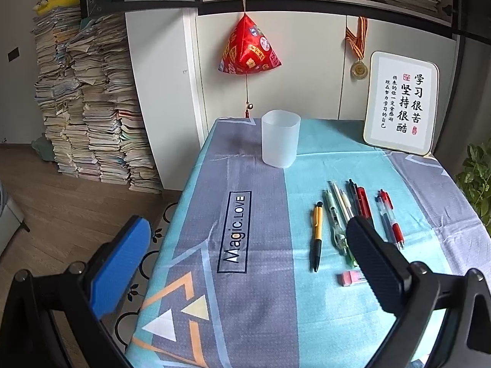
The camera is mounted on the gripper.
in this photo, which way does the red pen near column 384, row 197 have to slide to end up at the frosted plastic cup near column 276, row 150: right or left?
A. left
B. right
A

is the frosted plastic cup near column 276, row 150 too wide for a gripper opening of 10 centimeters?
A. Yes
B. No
B

